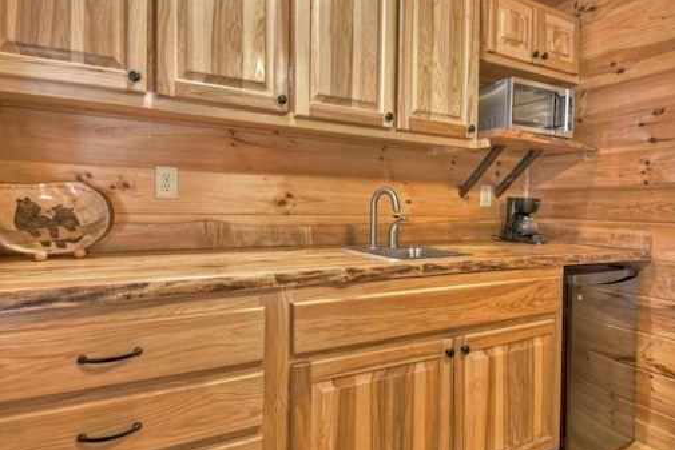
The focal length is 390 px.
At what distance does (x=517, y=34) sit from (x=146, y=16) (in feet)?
5.35

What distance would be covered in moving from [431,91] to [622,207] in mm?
1150

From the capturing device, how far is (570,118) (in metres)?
1.95

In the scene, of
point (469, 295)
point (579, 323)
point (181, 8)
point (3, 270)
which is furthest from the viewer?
point (579, 323)

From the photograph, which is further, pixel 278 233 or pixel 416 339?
pixel 278 233

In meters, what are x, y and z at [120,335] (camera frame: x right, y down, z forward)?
(-0.49, 0.25, 0.85)

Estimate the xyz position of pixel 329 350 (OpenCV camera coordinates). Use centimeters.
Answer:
(-3, 36, 112)

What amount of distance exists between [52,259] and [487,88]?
1951mm

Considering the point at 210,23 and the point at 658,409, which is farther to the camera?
the point at 658,409

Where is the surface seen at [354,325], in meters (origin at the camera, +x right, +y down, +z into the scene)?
(0.05, 0.29, 1.15)

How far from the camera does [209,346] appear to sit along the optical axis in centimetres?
95

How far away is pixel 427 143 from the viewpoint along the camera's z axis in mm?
1677

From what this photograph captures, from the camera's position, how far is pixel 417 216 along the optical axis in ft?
6.56

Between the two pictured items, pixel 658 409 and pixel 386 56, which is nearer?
pixel 386 56

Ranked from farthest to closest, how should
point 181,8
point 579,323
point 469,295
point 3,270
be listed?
point 579,323
point 469,295
point 181,8
point 3,270

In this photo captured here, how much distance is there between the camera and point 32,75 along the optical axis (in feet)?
3.26

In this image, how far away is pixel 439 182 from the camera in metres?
2.07

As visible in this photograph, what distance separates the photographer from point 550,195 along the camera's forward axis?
227cm

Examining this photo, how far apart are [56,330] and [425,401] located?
107cm

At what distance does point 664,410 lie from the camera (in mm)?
1835

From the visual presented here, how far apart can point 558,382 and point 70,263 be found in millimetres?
1810

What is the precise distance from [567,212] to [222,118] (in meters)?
1.90

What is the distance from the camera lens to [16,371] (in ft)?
2.51
